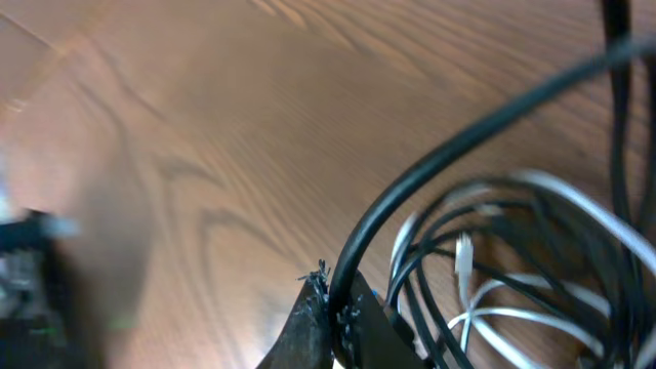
Prompt: Determine whether the surface at x=652, y=128 or the surface at x=213, y=56 is closer to the camera.
Response: the surface at x=652, y=128

Prompt: whats closer to the camera the surface at x=210, y=34 or the surface at x=39, y=112
Response: the surface at x=210, y=34

Prompt: Range to the surface at x=373, y=40 in centimeters? A rough figure will do.
Response: 31 centimeters

Prompt: Work out how far the surface at x=302, y=111 is from the surface at x=652, y=128. Measure in centimeters. A rough figure will do.
Response: 25 centimeters

Prompt: dist the surface at x=213, y=56 to the surface at x=122, y=327 in centimeters? A rough figure will do.
Response: 31 centimeters

Prompt: What's the camera depth reading for the surface at x=122, y=327 in centimeters? A rough figure will do.
Response: 30 centimeters

